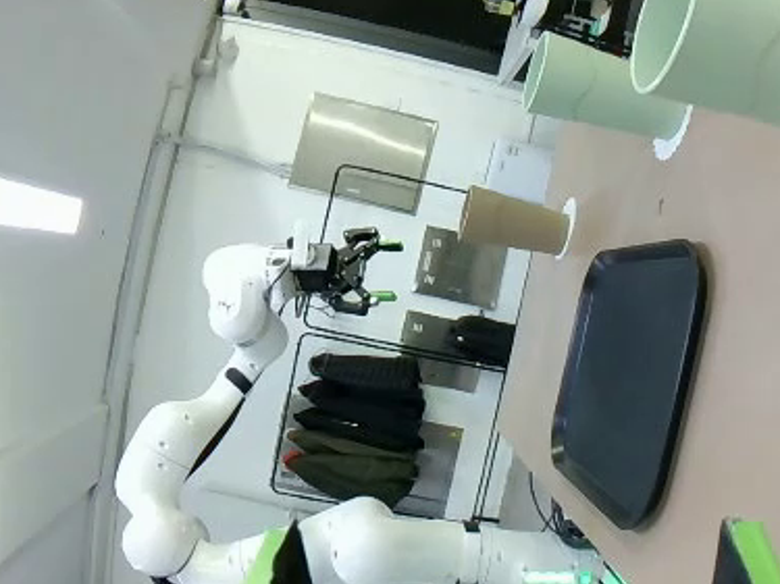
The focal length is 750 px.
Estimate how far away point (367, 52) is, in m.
4.385
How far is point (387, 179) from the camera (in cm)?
446.4
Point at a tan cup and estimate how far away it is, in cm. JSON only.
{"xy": [500, 221], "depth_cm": 110.0}
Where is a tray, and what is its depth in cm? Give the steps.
Location: (629, 366)
Endpoints: (597, 508), (657, 243)
Size in the image = sqrt((657 - 597)^2 + (508 - 243)^2) = 272 px
Actual size: about 26.7 cm
Distance from the camera = focal length * actual size / size in the image = 750 * 26.7 / 272 = 73.6 cm
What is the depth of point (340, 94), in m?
4.380
